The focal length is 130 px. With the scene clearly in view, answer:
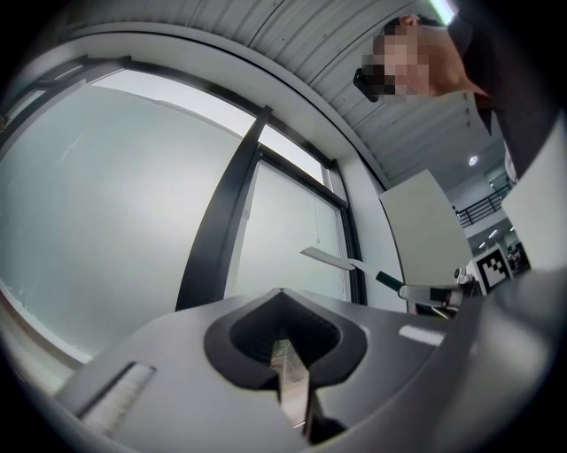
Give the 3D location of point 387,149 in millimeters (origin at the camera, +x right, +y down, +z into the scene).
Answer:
(1443, -1083, 1431)

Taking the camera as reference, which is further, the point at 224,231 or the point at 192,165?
the point at 192,165

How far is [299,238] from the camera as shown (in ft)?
2.275

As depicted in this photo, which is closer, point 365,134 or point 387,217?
point 387,217

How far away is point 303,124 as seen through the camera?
1093 mm

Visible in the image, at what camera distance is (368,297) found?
0.702 m

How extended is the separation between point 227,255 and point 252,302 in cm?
30.7

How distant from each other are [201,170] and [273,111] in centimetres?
101.3

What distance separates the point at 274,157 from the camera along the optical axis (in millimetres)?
676

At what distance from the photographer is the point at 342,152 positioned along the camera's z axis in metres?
1.304

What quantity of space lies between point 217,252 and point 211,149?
1.692 ft

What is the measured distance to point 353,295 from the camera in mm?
710

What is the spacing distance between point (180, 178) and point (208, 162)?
15.2 centimetres

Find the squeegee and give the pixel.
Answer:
(341, 261)

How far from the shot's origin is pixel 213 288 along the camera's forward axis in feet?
0.911

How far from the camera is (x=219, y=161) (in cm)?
53.9

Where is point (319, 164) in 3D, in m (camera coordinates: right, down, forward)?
(0.399, -0.715, 1.397)

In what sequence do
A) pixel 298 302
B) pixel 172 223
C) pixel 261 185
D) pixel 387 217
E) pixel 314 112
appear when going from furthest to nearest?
pixel 314 112, pixel 387 217, pixel 261 185, pixel 172 223, pixel 298 302
